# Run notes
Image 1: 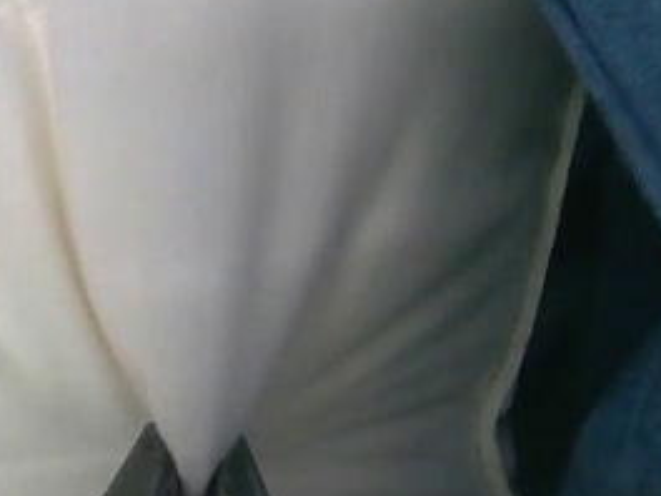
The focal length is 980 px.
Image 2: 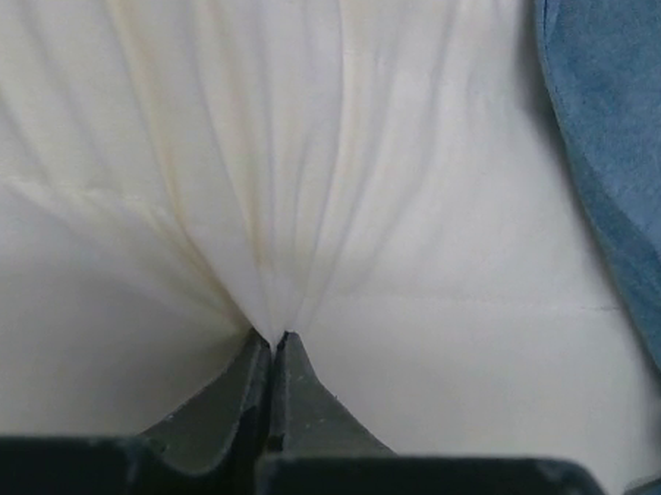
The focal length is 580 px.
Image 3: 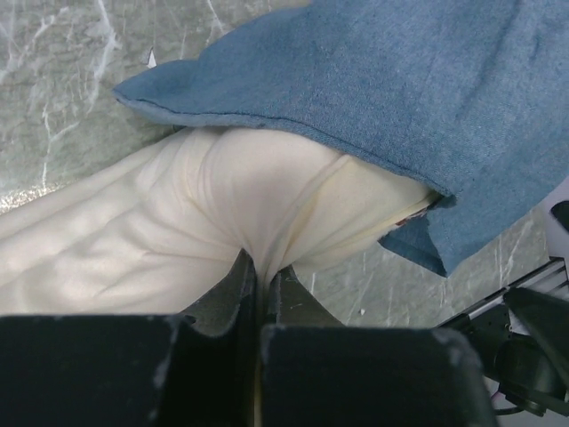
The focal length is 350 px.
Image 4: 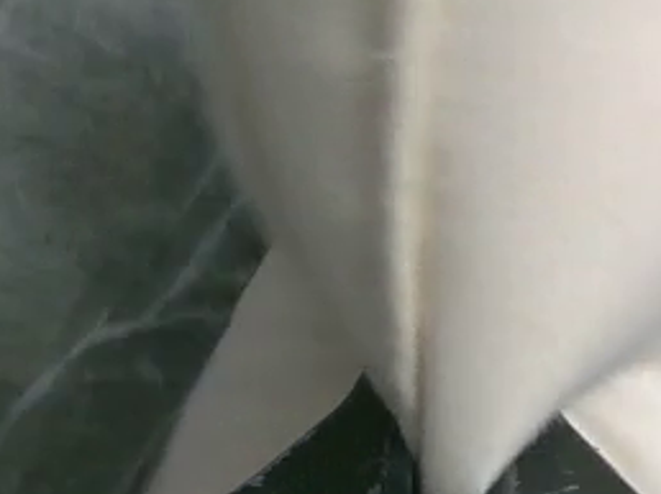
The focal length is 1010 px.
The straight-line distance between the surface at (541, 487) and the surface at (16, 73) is 19.9 cm.
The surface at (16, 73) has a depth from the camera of 25.1 cm.
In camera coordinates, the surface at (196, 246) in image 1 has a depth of 13.2 cm.
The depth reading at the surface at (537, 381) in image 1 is 15.2 cm.
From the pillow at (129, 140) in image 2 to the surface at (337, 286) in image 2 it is 6.9 cm.
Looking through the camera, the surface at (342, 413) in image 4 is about 10.9 cm away.
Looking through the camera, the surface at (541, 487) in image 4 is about 8.5 cm away.
